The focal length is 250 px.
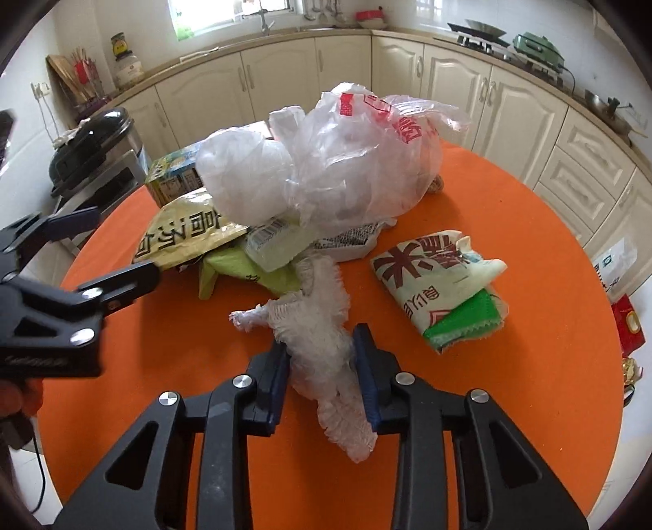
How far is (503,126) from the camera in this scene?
825mm

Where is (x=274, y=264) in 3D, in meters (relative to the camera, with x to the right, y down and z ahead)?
(-0.022, -0.002, 0.121)

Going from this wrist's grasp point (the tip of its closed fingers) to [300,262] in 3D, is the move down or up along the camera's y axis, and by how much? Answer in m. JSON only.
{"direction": "up", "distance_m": 0.039}

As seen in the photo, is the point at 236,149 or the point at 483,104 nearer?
the point at 236,149

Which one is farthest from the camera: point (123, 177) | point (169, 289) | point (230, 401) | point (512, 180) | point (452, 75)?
point (452, 75)

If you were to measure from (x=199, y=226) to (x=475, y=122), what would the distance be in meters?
1.398

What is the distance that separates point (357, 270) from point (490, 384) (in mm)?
104

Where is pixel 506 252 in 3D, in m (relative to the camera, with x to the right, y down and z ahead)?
(0.137, -0.011, 0.147)

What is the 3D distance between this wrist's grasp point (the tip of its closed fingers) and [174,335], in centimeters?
9.1

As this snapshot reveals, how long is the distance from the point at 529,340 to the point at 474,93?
1330mm

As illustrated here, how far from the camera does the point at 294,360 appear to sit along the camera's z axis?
9.9 cm

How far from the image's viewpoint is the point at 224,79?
2.914 feet

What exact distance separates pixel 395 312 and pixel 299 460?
0.092 meters

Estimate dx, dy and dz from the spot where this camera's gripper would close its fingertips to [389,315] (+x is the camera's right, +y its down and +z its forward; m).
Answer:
(0.037, -0.011, 0.002)

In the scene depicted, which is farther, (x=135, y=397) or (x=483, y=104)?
(x=483, y=104)

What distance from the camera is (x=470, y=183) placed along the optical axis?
190 millimetres

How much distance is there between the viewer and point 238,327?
4.77 inches

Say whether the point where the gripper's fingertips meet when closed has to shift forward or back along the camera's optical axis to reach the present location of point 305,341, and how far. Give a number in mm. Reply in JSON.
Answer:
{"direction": "back", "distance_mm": 30}

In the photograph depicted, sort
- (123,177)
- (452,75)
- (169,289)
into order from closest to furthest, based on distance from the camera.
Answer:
(169,289)
(123,177)
(452,75)

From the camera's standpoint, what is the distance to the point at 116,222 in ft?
0.667

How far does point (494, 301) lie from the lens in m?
0.102

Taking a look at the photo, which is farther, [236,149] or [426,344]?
[426,344]

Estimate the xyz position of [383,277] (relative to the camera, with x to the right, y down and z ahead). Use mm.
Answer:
(34, 5, 133)

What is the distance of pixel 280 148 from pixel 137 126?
1233mm

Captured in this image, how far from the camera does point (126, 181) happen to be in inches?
20.06

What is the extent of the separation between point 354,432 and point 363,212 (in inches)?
3.58

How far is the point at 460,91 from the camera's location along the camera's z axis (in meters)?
0.899
